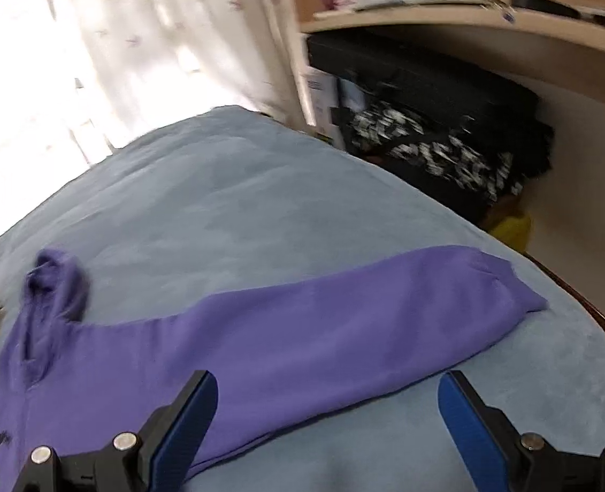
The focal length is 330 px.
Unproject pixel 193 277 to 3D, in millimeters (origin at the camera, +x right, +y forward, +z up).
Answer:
(-143, 413, -39)

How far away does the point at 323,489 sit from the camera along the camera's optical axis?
179 millimetres

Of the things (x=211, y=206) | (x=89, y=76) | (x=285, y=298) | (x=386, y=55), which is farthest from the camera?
(x=89, y=76)

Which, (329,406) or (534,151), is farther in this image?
(534,151)

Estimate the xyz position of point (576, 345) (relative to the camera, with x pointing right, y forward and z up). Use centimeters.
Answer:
(24.7, 20.9, -8.2)

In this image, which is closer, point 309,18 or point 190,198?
point 190,198

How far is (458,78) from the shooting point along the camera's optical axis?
1.931ft

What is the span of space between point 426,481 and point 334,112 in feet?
3.77

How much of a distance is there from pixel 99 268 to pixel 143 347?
0.896 feet

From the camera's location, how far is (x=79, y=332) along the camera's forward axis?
14.54 inches

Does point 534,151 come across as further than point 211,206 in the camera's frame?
Yes

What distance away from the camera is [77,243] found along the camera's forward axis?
60.4cm

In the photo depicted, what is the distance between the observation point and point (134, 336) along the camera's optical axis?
0.34m

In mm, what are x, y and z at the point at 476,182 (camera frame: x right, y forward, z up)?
(387, 654, 152)

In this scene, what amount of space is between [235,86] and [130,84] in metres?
0.42

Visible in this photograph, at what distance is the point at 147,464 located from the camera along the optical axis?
0.197ft

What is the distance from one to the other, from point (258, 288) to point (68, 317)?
303 millimetres

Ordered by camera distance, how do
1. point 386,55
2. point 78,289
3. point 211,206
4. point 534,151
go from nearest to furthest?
point 78,289, point 211,206, point 534,151, point 386,55

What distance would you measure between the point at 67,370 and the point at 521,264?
0.58 metres

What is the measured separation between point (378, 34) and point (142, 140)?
0.89 meters

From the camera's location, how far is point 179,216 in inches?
21.91

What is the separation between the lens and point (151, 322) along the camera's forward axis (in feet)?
1.18

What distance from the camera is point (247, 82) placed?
1133 mm
